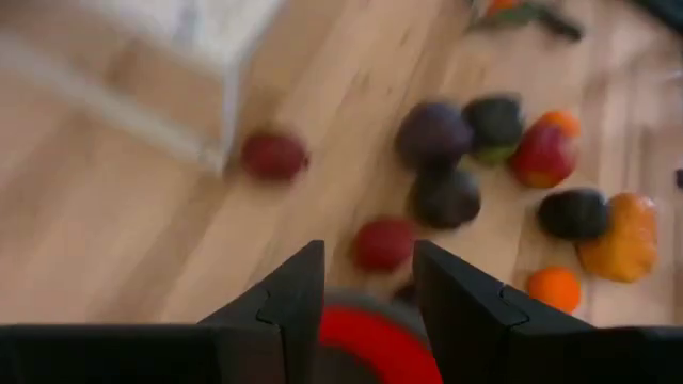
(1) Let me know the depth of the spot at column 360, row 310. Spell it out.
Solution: Twenty centimetres.
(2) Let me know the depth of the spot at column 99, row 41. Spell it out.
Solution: Twenty-six centimetres.
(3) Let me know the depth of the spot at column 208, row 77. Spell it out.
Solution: Twenty-eight centimetres.
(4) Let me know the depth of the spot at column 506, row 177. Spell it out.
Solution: Thirty-five centimetres.
